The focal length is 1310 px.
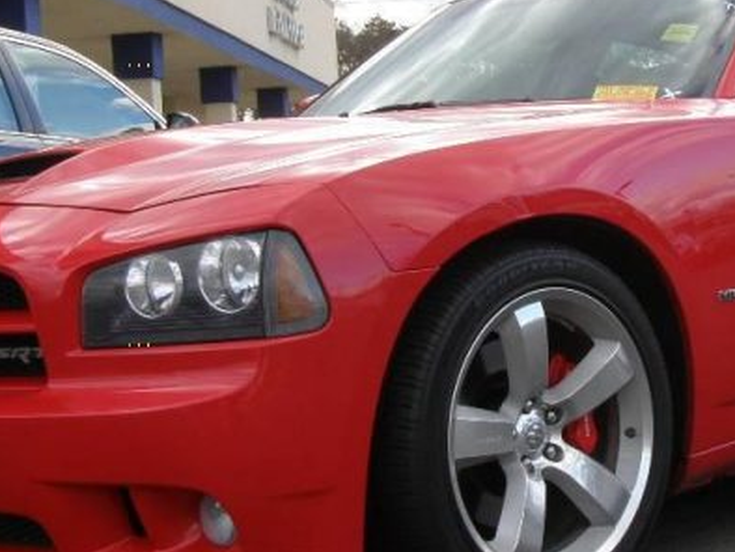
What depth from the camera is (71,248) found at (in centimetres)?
253

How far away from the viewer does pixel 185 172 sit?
9.07 feet

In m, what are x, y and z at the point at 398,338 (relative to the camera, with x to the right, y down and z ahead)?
(0.06, 0.12, 2.52)

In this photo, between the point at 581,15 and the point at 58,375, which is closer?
the point at 58,375

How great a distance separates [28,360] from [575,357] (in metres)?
1.13

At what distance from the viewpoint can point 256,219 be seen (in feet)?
7.98

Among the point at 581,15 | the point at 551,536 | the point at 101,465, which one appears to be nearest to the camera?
the point at 101,465

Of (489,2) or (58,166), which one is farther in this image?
(489,2)

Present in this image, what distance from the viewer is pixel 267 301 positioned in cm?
239

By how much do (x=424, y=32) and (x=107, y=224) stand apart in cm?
195

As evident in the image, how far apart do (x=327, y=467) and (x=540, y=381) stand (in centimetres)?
56

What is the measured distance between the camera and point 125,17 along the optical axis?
19.6m

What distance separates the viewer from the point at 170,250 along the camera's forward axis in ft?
8.08

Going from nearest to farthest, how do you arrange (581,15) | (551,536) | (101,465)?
(101,465)
(551,536)
(581,15)

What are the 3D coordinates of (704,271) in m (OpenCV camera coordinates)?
(0.77, -0.01, 2.94)

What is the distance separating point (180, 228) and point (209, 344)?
230 mm

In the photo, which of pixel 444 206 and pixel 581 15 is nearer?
pixel 444 206

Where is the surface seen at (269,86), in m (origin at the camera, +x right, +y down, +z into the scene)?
(-2.34, -4.58, 31.90)

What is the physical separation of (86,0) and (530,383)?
52.6ft

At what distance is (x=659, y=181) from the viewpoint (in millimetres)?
2899

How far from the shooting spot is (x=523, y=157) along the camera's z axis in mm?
2738

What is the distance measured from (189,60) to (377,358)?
78.6 feet

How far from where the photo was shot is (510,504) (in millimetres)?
2699
